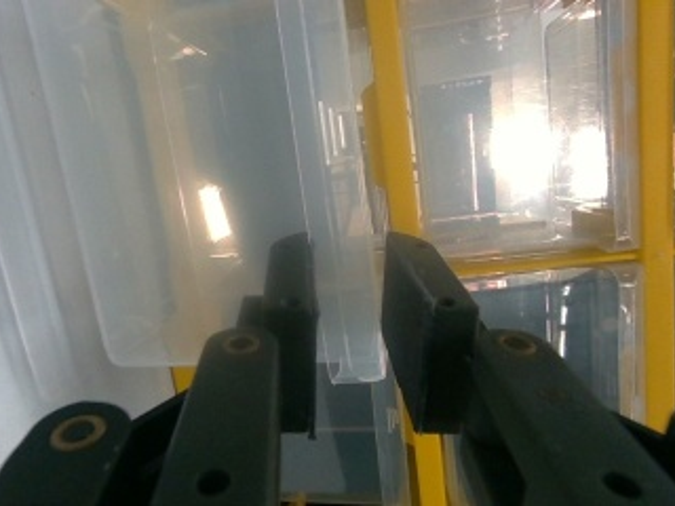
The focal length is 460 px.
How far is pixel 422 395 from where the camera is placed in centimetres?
8.2

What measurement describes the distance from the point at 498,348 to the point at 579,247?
148 mm

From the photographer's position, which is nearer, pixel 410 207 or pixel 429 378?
pixel 429 378

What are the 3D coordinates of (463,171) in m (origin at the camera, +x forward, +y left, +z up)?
(0.200, -0.053, 0.035)

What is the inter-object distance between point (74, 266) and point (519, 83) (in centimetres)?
18.7

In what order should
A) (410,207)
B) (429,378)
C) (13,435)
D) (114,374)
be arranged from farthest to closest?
1. (410,207)
2. (114,374)
3. (13,435)
4. (429,378)

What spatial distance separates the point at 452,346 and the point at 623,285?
0.492 ft

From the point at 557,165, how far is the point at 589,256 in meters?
0.04

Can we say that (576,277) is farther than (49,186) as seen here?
Yes

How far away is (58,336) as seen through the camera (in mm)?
140

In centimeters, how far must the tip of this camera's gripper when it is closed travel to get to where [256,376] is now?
5.0

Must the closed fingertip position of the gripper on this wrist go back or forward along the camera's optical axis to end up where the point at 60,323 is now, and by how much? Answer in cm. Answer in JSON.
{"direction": "forward", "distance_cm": 2.9}

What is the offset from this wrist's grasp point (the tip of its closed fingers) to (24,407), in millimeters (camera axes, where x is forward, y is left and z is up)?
(11, 90, -36)

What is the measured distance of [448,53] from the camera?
19.3 centimetres

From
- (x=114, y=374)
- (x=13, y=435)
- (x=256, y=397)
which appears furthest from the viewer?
(x=114, y=374)

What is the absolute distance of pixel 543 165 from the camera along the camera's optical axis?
0.20m

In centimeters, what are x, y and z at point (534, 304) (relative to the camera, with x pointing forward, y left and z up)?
(20.4, -8.5, -2.2)

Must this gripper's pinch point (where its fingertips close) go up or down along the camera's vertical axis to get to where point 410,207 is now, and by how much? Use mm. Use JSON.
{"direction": "up", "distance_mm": 27}

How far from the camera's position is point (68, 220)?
0.15 meters

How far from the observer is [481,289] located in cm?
20.4

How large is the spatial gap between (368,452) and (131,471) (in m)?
0.18

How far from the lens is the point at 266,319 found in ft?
0.26

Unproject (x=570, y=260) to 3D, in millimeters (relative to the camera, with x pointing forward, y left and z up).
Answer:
(197, -97, -3)

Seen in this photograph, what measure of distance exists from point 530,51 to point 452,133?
44mm

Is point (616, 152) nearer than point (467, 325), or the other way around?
point (467, 325)

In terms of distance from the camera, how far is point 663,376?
194mm

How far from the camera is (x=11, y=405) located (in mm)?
119
